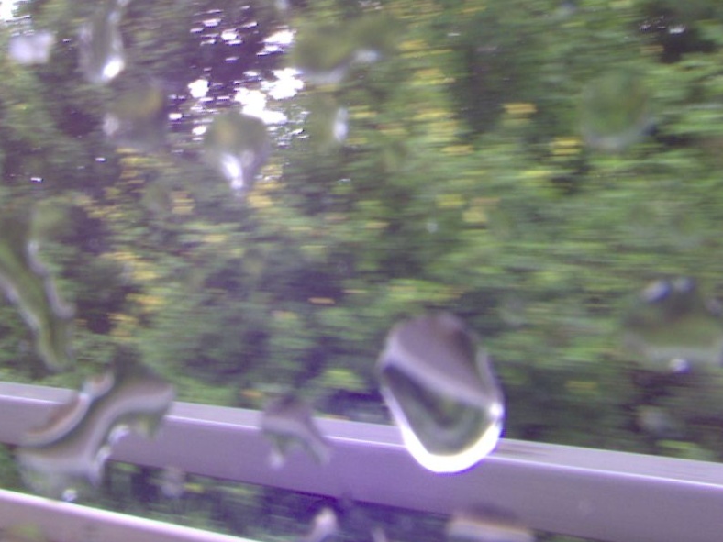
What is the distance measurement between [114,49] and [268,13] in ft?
3.62

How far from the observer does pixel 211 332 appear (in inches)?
178

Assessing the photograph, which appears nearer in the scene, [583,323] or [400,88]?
[583,323]

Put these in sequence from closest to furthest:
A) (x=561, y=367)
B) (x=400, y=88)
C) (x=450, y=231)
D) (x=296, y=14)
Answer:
(x=561, y=367)
(x=450, y=231)
(x=400, y=88)
(x=296, y=14)

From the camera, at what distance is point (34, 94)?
573 centimetres

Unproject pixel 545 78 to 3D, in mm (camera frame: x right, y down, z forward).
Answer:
(979, -1002, 4976)

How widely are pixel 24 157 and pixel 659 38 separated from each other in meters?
4.89

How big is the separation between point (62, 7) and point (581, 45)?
302 centimetres

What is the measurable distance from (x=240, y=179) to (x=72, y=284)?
219cm

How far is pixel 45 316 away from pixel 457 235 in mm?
2906

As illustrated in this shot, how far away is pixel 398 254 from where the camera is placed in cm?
470

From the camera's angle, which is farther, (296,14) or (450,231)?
(296,14)

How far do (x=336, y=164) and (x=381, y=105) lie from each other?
661mm

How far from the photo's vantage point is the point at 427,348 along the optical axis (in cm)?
464

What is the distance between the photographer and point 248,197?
4852 mm

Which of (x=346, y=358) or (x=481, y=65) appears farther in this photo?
(x=481, y=65)

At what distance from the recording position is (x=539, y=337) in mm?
4049

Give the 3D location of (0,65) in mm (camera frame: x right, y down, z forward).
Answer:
(-2408, -1317, 5735)

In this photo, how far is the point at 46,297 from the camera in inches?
204

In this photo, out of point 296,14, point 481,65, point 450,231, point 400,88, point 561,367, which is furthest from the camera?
point 296,14

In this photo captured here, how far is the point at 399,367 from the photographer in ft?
14.1

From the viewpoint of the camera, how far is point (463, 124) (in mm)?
5357

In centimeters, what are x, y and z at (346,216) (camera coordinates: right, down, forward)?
(-9, -30, 517)
